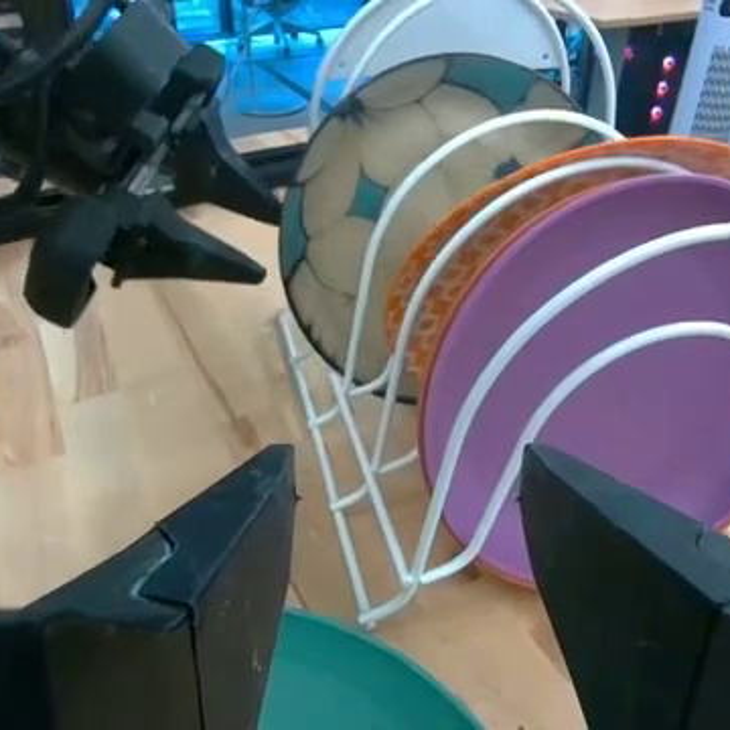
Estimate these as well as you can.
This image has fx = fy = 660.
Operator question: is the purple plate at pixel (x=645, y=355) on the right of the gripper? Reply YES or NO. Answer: YES
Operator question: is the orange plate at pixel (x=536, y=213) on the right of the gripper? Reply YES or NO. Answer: YES
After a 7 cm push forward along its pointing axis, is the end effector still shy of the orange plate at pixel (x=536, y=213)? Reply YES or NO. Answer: YES
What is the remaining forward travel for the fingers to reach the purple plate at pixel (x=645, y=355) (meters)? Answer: 0.177 m
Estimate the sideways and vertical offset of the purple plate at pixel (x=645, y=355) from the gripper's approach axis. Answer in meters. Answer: right by 0.111 m, then down by 0.045 m
